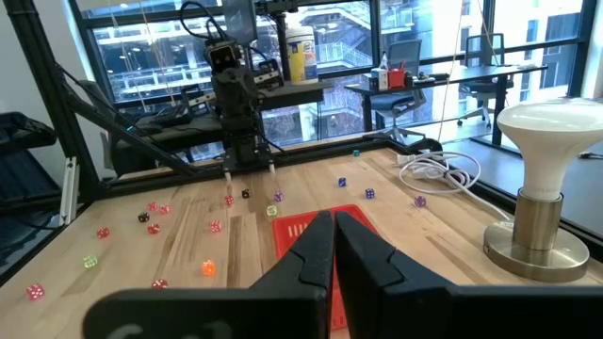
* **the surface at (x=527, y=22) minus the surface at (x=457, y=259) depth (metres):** 3.35
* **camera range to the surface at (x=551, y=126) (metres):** 0.28
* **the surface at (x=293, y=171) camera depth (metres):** 0.72
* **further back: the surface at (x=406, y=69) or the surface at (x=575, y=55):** surface at (x=575, y=55)
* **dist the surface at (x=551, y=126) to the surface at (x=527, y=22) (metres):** 4.60
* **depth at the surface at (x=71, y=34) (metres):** 2.61
